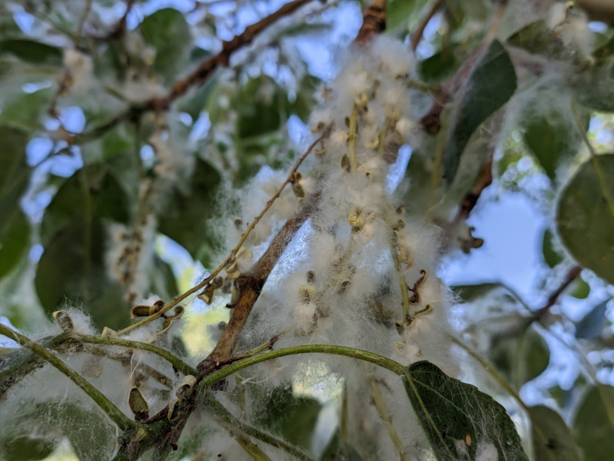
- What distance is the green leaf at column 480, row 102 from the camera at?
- 240 mm
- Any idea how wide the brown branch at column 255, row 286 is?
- 9 mm
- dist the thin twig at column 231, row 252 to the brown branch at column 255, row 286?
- 17 mm
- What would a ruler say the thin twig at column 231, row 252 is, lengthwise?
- 95 mm
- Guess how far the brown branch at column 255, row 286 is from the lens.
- 210 mm
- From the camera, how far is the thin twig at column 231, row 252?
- 219 mm
